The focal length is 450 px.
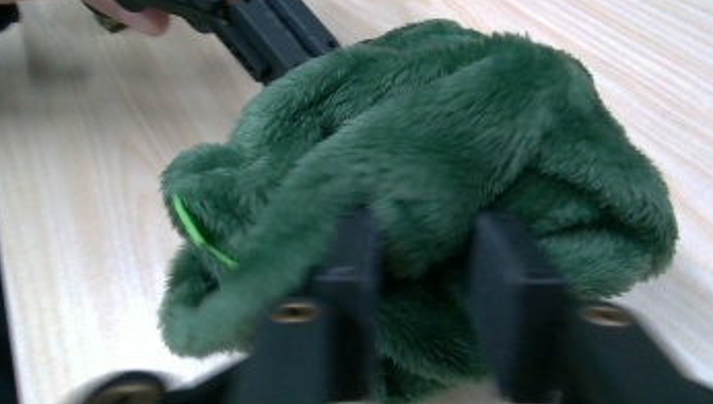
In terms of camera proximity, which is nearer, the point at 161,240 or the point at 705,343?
the point at 705,343

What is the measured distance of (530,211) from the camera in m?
0.094

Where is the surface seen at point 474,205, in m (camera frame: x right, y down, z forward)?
(0.024, 0.001, 0.090)

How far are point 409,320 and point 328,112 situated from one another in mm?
50

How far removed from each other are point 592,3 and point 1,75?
1.228 ft

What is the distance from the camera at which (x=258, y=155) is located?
100 millimetres

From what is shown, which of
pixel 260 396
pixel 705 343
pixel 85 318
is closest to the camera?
pixel 260 396

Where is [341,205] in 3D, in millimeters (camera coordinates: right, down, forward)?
(-3, 1, 87)

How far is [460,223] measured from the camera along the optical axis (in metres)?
0.088

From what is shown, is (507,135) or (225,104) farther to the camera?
(225,104)

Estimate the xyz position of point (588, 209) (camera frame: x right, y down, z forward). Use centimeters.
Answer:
(5.0, 0.2, 9.3)

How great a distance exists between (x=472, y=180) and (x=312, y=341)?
0.047 metres

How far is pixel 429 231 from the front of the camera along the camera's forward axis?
0.283 ft

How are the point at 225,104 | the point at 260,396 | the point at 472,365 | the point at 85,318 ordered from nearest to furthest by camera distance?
the point at 260,396 < the point at 472,365 < the point at 85,318 < the point at 225,104

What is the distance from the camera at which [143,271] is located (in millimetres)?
197

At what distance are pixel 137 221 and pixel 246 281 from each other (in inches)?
5.94

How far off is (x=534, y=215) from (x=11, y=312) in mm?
218

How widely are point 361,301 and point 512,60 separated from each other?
0.216ft

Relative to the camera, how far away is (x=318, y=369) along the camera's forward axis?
0.056 m

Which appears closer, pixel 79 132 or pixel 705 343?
pixel 705 343

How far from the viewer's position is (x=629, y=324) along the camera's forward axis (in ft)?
0.202

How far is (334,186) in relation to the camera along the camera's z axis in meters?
0.088

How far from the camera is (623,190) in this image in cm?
9.0
